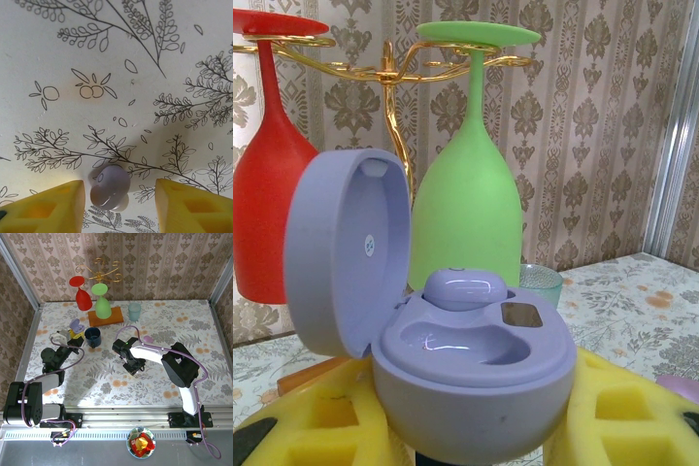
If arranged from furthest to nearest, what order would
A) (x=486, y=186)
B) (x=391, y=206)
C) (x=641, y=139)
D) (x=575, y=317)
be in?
(x=641, y=139) → (x=575, y=317) → (x=486, y=186) → (x=391, y=206)

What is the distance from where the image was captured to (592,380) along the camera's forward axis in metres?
0.07

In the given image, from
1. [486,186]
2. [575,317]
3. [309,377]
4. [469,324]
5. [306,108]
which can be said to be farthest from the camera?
[575,317]

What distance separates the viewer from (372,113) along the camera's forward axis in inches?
19.23

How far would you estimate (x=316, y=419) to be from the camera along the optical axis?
0.07 metres

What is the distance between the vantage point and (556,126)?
2.163ft

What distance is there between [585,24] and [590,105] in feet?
0.44

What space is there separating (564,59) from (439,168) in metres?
0.49

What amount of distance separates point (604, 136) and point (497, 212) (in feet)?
1.90

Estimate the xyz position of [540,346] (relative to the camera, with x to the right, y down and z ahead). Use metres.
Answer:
(0.013, 0.020, 0.067)

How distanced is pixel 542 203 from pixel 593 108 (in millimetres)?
201

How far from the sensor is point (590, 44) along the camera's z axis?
0.64m

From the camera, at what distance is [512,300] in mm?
93

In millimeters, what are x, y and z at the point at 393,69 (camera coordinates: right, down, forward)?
(-62, -140, 324)

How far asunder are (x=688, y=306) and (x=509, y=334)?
0.68 meters

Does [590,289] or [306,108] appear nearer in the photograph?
[306,108]

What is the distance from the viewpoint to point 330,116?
463 mm

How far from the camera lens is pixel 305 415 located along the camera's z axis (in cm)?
6.3

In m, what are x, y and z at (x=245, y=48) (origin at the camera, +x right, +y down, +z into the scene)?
(-0.160, -0.133, 0.274)

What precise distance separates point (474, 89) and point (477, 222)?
3.36 inches

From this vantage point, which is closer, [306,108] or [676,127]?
[306,108]

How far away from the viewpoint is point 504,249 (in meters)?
0.25

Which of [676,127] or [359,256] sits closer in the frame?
[359,256]
